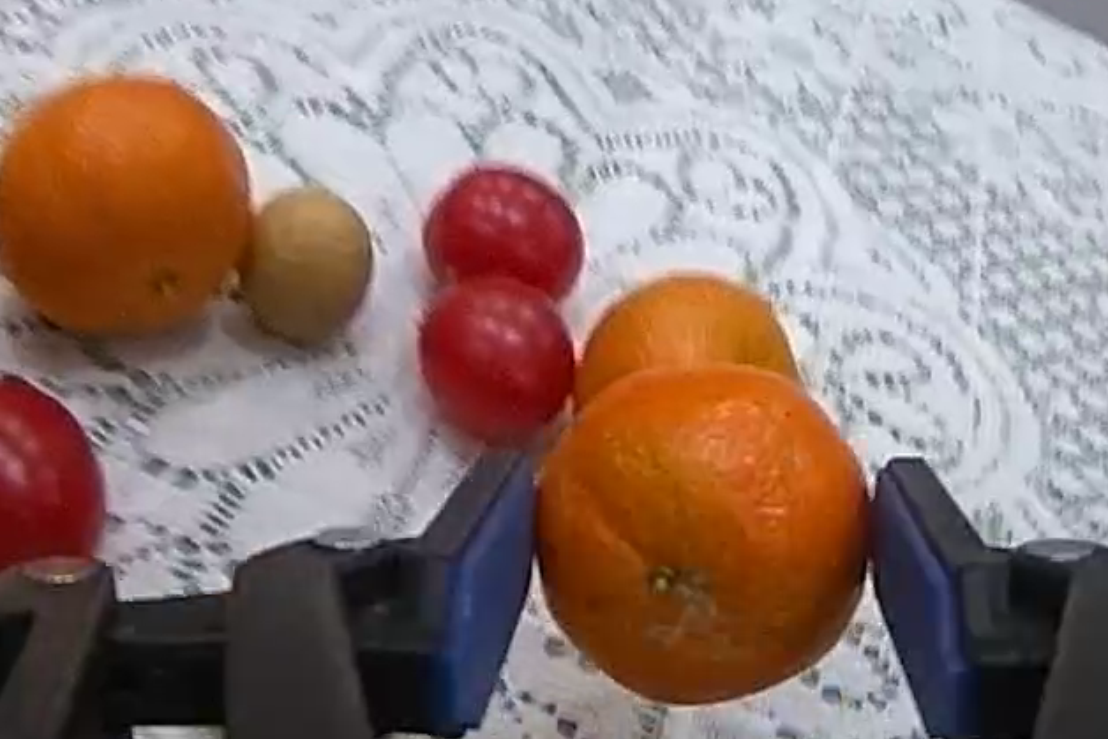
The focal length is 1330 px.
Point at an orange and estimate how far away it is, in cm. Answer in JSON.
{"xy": [703, 501], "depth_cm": 13.6}
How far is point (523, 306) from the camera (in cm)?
23.5
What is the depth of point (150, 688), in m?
0.087
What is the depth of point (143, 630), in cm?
8.8
